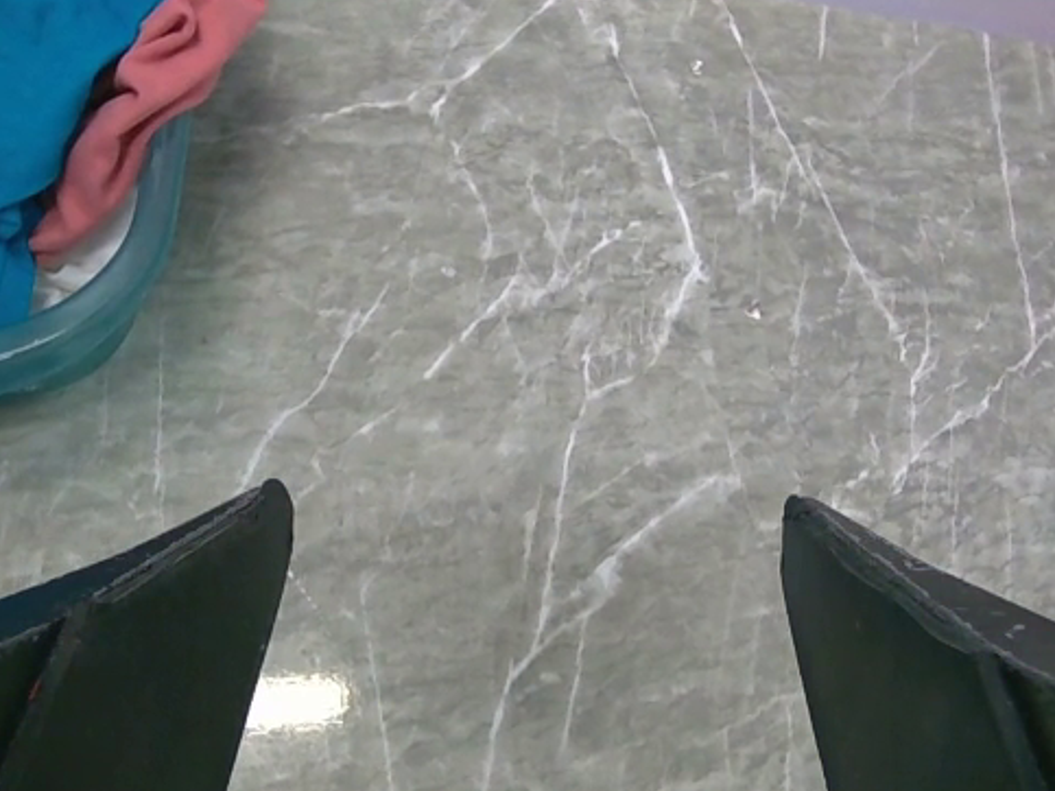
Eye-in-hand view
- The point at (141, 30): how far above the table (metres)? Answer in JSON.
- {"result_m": 0.099}
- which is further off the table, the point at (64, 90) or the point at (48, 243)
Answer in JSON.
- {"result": "point at (64, 90)"}
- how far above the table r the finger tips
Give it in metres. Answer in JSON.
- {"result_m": 0.239}
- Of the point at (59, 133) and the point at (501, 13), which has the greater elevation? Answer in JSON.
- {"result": "point at (59, 133)"}
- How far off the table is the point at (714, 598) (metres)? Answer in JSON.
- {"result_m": 0.000}
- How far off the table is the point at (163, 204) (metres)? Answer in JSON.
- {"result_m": 0.082}
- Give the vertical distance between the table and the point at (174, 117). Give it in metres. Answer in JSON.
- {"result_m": 0.089}
